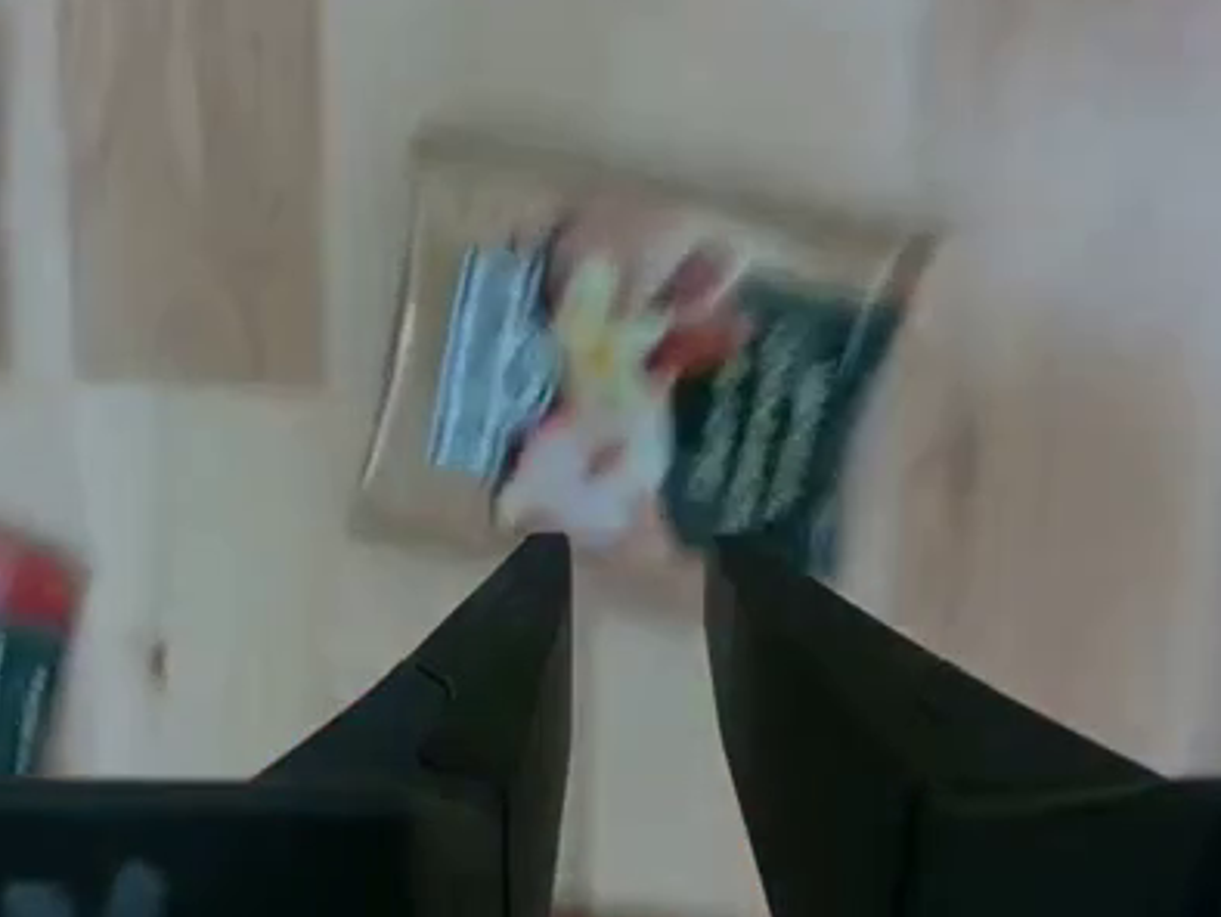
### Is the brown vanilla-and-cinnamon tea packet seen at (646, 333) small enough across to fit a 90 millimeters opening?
yes

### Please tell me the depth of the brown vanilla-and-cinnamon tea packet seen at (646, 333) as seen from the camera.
roughly 149 millimeters

